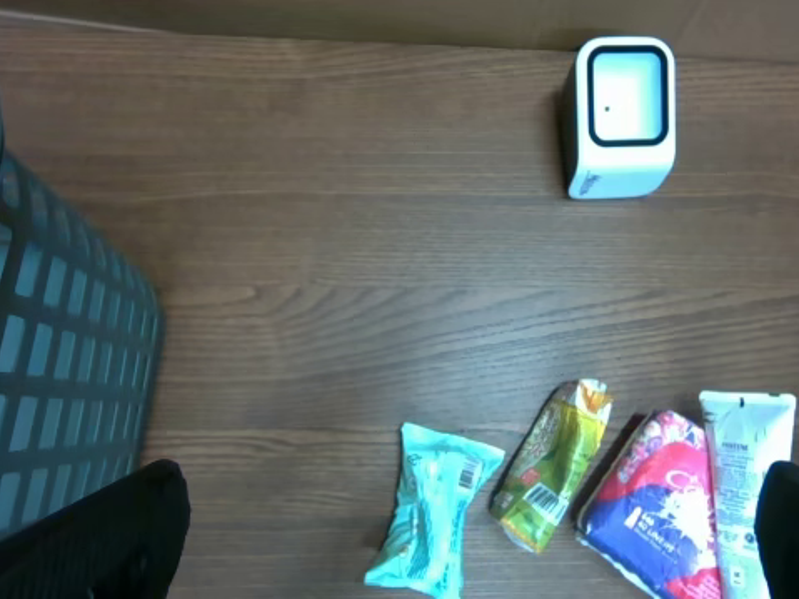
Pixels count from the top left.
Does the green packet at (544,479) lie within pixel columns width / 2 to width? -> Yes
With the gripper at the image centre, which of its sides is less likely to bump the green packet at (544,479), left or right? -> Left
